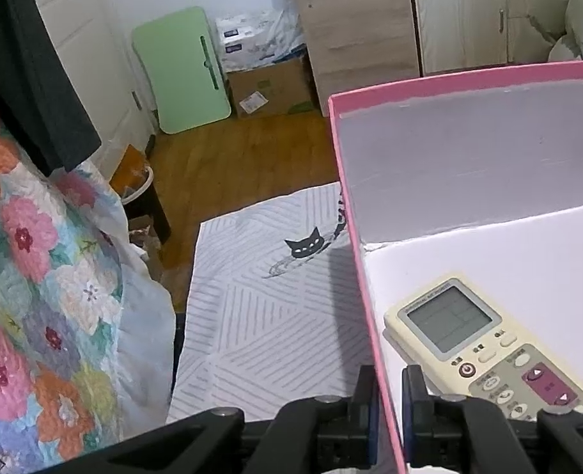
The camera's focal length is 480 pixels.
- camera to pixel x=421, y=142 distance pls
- About 260 millimeters.
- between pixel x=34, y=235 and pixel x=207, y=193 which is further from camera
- Pixel x=207, y=193.
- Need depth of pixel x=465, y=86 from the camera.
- About 239 millimeters.
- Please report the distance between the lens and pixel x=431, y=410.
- About 97 millimeters.
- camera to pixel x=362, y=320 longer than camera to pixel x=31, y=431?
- No.
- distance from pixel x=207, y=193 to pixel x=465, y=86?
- About 1679 millimeters.
